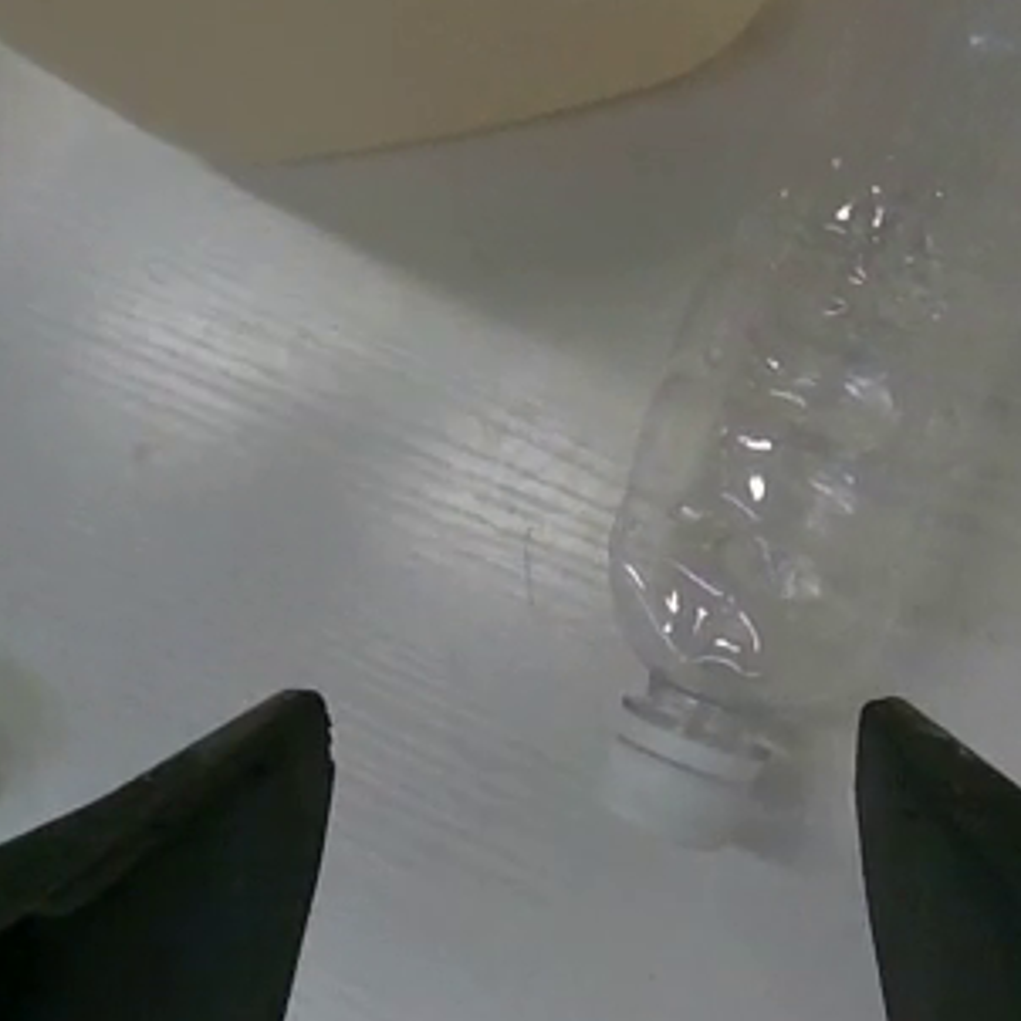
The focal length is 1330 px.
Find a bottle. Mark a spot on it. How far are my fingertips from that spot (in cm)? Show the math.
Where the fingertips would meet: pixel (586, 725), depth: about 14.9 cm
Bottle: pixel (853, 329), depth: about 30.9 cm
Ahead = object depth - fingertip depth = 30.9 - 14.9 = 16.0 cm
Right of the fingertips: about 5.6 cm
Down from the fingertips: about -7.1 cm
Straight-line distance = sqrt(ahead^2 + right^2 + down^2) = sqrt(16.0^2 + 5.6^2 + (-7.1)^2) = 18.4 cm
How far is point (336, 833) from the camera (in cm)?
31.9
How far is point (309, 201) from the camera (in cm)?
33.4
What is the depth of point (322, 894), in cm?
31.9
